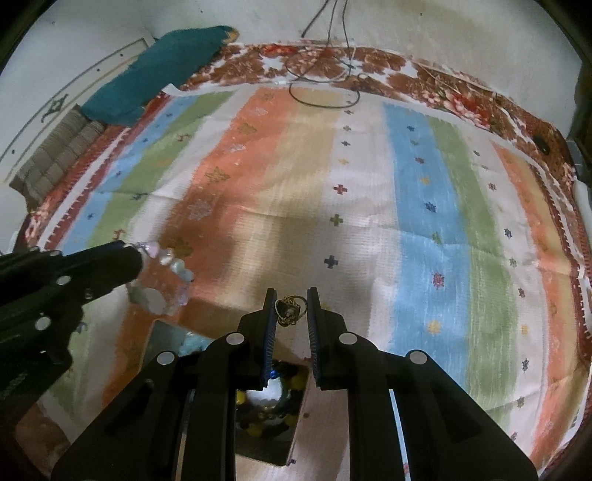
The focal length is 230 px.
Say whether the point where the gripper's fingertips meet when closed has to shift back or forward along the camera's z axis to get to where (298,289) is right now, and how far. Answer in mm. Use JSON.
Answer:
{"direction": "forward", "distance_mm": 118}

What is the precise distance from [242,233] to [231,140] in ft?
0.678

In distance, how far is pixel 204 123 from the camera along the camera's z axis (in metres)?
0.422

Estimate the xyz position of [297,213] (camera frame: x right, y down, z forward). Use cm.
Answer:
(0.3, -3.7, 29.8)

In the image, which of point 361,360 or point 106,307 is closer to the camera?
point 361,360

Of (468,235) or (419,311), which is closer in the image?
(419,311)

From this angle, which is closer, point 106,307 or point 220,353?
point 220,353

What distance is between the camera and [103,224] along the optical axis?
11.84 inches

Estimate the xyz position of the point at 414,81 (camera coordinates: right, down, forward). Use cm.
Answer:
(37.9, -51.4, 51.6)

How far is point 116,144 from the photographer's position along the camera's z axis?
432mm

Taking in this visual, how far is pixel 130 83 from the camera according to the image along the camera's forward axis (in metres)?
0.462

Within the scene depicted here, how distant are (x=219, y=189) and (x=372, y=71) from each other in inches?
24.46

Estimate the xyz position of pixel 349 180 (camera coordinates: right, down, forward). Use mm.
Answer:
(81, -91, 324)

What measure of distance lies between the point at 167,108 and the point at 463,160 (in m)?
0.773

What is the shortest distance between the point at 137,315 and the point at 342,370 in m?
0.258

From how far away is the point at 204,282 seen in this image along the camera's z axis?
0.819 feet

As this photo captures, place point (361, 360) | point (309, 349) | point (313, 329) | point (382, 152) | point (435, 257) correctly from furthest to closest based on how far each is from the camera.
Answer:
point (382, 152) > point (435, 257) > point (309, 349) > point (313, 329) > point (361, 360)

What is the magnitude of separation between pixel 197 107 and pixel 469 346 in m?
0.720

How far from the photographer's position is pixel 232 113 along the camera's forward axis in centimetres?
43.3

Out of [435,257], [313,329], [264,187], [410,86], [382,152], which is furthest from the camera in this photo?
[410,86]

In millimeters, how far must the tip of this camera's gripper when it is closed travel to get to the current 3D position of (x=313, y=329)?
41

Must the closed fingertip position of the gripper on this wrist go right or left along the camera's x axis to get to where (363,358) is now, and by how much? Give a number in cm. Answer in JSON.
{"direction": "right", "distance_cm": 2.2}

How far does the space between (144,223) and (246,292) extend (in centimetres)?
20.0

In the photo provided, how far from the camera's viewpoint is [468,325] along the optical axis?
0.688 ft

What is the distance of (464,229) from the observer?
0.275 meters

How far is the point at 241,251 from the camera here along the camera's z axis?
0.272 metres

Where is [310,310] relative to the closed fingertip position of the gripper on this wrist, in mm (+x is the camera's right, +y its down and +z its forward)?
(6, -4, -25)
